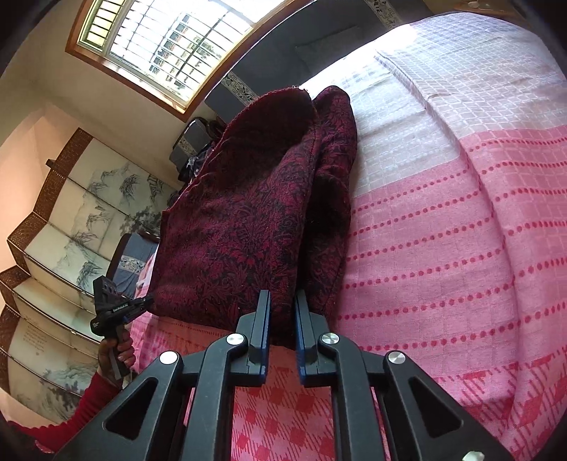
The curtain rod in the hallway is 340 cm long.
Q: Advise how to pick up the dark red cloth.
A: pinch a raised fold and lift gently
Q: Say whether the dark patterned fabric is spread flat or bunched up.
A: bunched up
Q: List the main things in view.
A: A dark red patterned cloth, a pink and white bedspread, a window, a folding screen with landscape pictures, black gripper jaws and a hand holding a black device.
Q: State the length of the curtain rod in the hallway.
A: The curtain rod in the hallway is 340 cm long.
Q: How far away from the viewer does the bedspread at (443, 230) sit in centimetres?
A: 9.8 cm
